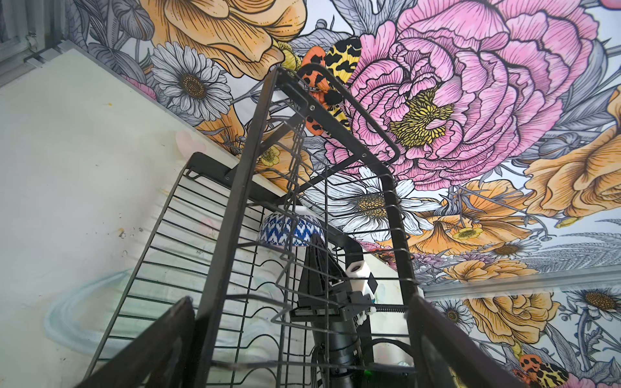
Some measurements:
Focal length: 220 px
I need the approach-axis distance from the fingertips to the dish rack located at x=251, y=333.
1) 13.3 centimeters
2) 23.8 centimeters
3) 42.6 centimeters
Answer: 1
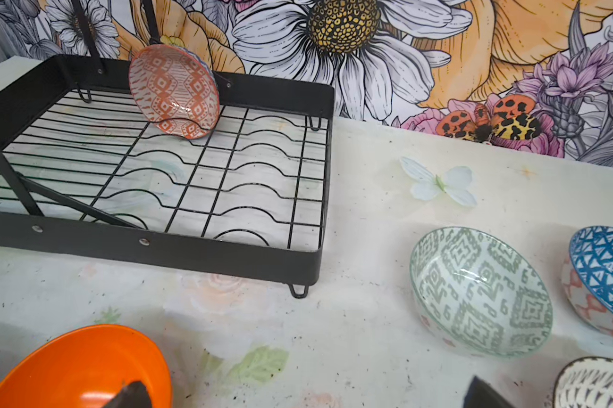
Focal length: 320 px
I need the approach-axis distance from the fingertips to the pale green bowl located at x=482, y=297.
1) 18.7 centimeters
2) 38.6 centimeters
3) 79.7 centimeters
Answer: 1
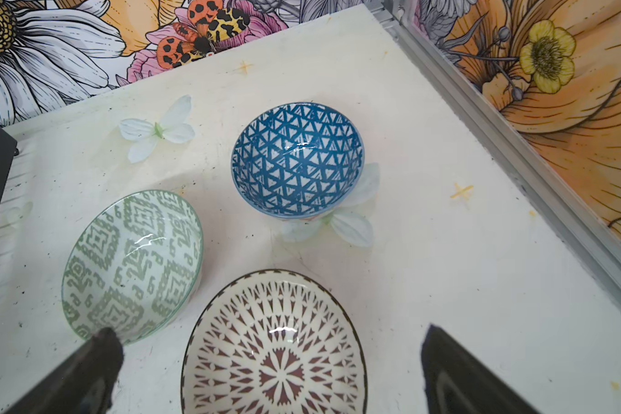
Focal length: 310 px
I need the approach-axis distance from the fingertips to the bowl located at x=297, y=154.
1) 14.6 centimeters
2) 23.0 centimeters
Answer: 2
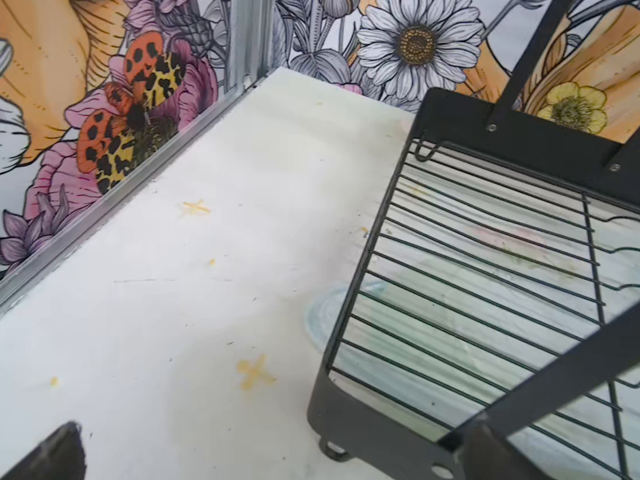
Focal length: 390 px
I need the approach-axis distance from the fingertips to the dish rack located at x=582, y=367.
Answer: 0.8 centimeters
